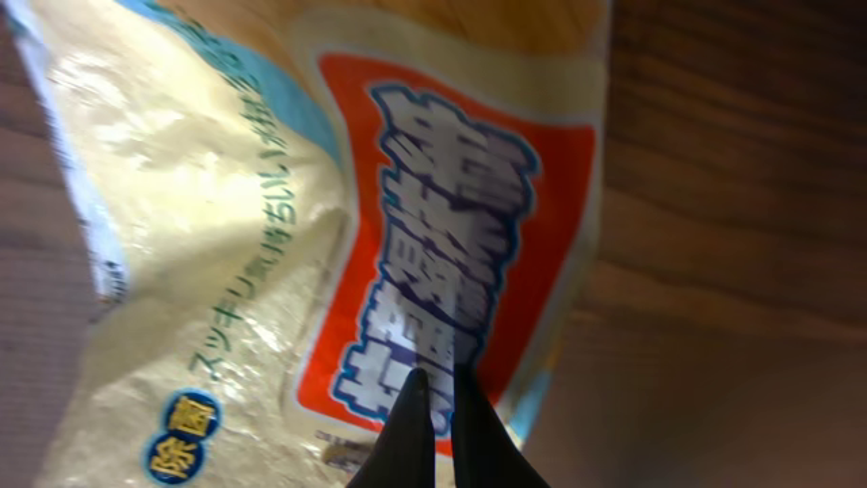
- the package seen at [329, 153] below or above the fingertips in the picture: above
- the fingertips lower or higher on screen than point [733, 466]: higher
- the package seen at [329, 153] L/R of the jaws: left
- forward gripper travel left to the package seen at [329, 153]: 0.042 metres
